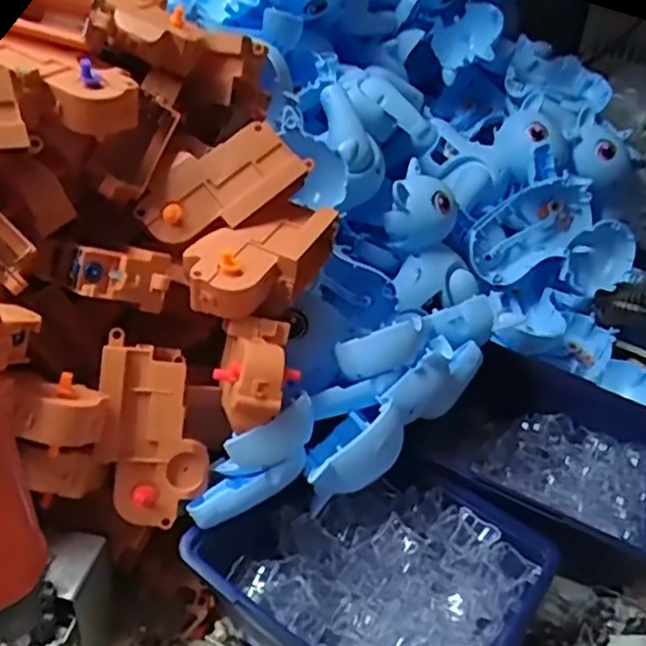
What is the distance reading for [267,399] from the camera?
0.332 meters

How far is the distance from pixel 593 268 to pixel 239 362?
405mm

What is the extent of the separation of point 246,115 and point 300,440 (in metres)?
0.226

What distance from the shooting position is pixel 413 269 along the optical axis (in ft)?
1.801

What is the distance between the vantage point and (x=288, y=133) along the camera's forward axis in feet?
1.457

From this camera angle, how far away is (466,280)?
566mm

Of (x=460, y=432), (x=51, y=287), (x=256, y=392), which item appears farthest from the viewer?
(x=460, y=432)

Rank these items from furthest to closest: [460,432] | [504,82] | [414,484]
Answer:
[504,82], [460,432], [414,484]

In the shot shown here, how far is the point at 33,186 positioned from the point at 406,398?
0.764 ft

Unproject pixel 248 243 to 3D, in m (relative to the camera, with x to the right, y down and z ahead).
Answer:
(-0.041, -0.044, 0.373)

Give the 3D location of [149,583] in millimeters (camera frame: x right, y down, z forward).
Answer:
(-103, 155, 402)

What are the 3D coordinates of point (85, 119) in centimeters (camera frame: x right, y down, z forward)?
(-11.8, -10.1, 33.6)

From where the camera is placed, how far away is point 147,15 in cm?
40.1

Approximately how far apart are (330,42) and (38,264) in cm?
37.3

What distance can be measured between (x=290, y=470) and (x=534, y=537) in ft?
0.488

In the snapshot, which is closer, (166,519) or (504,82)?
(166,519)

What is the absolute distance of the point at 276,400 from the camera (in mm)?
334

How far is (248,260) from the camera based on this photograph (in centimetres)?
36.4

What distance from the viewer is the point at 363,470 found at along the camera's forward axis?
360mm

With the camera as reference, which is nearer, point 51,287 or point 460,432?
point 51,287

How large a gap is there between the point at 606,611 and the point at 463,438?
13.6 centimetres

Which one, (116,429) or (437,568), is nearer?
(116,429)

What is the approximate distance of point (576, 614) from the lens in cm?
40.8
